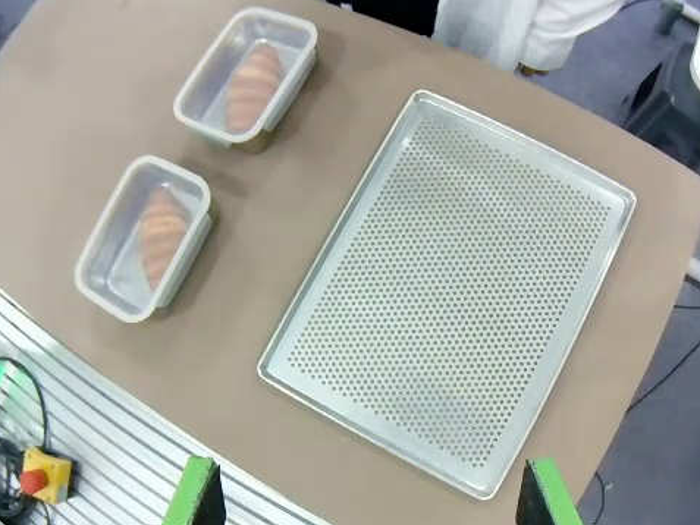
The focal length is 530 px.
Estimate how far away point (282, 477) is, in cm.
60.0
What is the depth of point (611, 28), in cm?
157.2
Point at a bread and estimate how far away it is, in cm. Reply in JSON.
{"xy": [257, 78], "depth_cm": 64.7}
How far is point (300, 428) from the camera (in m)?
0.605
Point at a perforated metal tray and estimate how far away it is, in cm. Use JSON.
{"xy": [433, 320], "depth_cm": 60.4}
